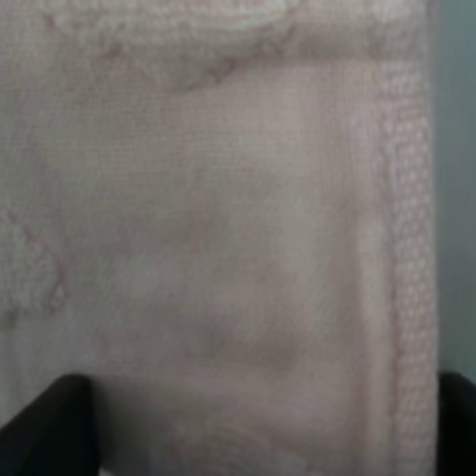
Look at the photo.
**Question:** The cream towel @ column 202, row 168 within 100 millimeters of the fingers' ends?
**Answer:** Yes.

